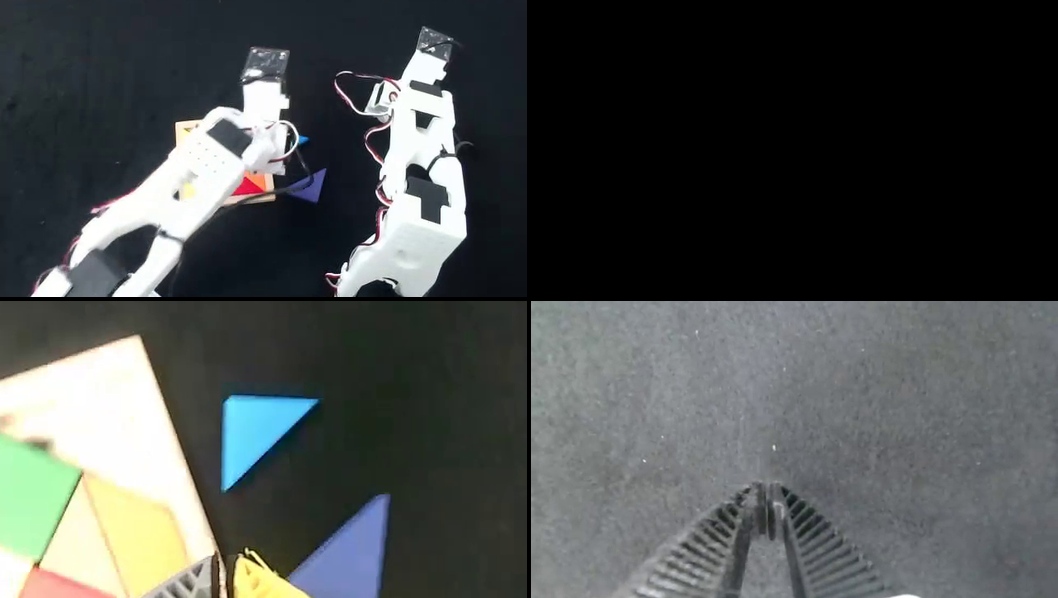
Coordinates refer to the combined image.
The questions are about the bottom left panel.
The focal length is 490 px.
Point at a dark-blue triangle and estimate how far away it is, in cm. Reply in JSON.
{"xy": [348, 561], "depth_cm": 19.9}
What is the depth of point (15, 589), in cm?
17.7
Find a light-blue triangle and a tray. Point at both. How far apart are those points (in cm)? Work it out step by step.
Light-blue triangle: at (255, 432), depth ≈ 19.2 cm
Tray: at (114, 380), depth ≈ 17.9 cm
Gap in the image plane ≈ 5.4 cm
Depth gap = 19.2 - 17.9 = 1.3 cm
Distance = sqrt(gap in the image plane^2 + depth gap^2) = sqrt(5.4^2 + 1.3^2) = 5.6 cm
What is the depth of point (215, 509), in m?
0.192
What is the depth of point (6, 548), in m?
0.176
